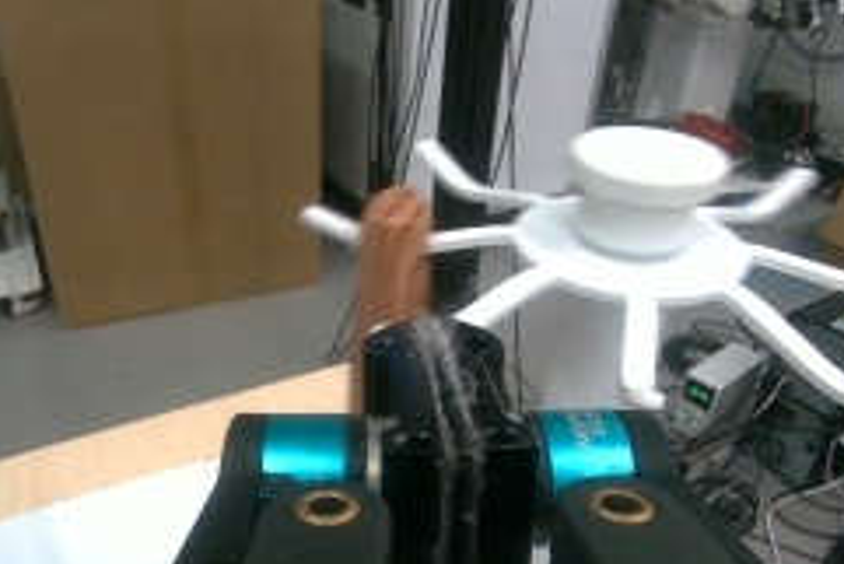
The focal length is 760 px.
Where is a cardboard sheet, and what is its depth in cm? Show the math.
Location: (155, 124)
Edges: (23, 145), (320, 131)
Apparent size = sqrt((320 - 23)**2 + (145 - 131)**2) = 297 px
Real size ~ 73.0 cm
Depth = focal length * real size / apparent size = 760 * 73.0 / 297 = 186.8 cm
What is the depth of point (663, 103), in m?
2.828
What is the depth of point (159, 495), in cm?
65.4
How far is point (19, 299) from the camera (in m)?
2.010
